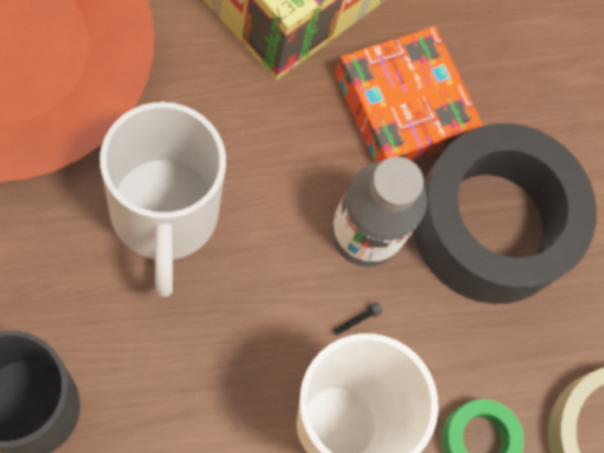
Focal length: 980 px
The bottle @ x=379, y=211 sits sixty centimetres from the camera.
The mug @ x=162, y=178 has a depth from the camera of sixty-seven centimetres.
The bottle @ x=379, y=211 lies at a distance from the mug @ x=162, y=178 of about sixteen centimetres.
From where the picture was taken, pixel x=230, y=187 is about sixty-eight centimetres away.
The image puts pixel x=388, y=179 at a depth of fifty-nine centimetres.
